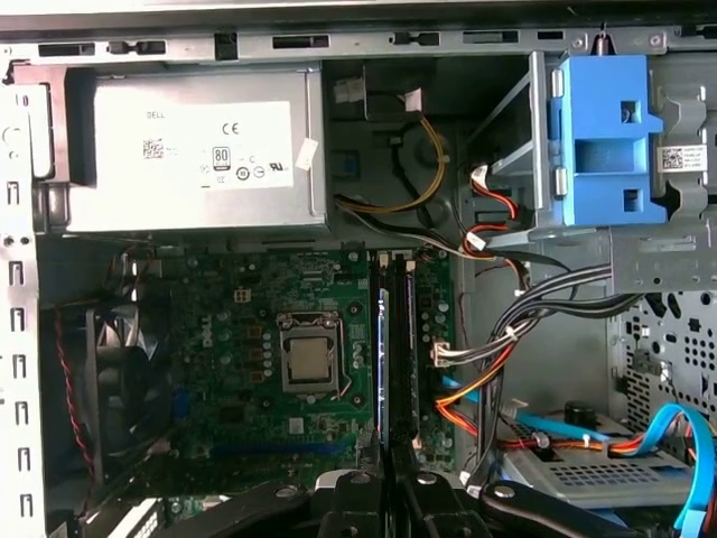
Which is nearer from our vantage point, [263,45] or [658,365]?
[263,45]

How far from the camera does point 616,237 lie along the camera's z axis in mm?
220

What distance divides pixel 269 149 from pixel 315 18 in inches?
2.54

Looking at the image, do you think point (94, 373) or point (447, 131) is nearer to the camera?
point (94, 373)

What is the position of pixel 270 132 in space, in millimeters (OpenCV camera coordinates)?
(-43, -71, 221)

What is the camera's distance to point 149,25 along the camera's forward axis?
20.7 cm

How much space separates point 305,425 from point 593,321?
26.4cm

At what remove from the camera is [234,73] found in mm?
220

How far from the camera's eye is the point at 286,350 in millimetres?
360

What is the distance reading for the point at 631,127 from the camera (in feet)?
0.69

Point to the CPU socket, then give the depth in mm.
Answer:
(308,360), 360 mm

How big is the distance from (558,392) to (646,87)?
26.5 centimetres

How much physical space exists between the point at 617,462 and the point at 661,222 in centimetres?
16.9

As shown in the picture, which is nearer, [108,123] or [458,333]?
[108,123]

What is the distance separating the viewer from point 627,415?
37.6 cm

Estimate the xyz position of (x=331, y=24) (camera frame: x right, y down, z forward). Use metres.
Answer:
(-0.012, -0.120, 0.211)

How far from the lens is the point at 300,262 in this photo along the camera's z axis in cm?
36.5

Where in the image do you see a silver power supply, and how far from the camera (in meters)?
(195,151), 0.221 meters

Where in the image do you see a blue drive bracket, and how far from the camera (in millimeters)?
(604, 135), 211 millimeters

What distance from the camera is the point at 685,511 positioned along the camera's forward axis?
0.22 meters
